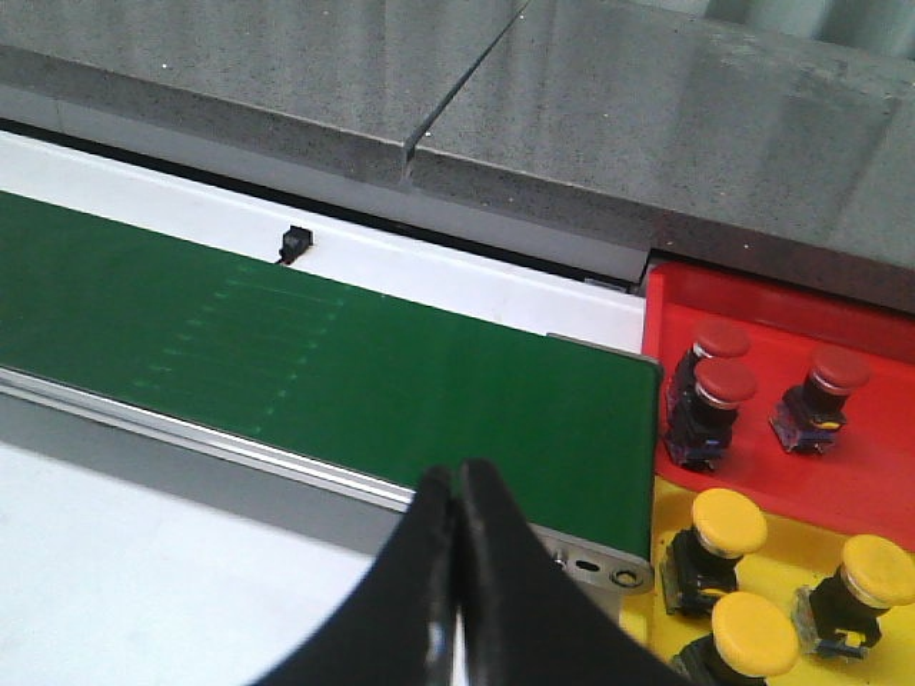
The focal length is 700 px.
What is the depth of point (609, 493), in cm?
37.6
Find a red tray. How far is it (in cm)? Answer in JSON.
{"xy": [855, 489], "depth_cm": 48.4}
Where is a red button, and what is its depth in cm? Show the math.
Location: (725, 379)
Endpoints: (696, 380), (755, 380)
Size in pixels = 755 - 696 = 59 px
True size ≈ 3.7 cm
Depth = focal length × true size / size in pixels = 700 × 3.7 / 59 = 43.9 cm
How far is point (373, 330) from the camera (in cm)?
45.2
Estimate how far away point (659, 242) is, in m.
0.59
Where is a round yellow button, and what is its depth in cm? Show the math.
Location: (754, 636)
Endpoints: (714, 634), (795, 634)
Size in pixels = 795 - 714 = 81 px
True size ≈ 3.6 cm
Depth = focal length × true size / size in pixels = 700 × 3.6 / 81 = 31.1 cm
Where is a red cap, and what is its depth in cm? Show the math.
Location: (722, 339)
Endpoints: (694, 337), (748, 337)
Size in pixels = 748 - 694 = 54 px
True size ≈ 3.7 cm
Depth = focal length × true size / size in pixels = 700 × 3.7 / 54 = 48.0 cm
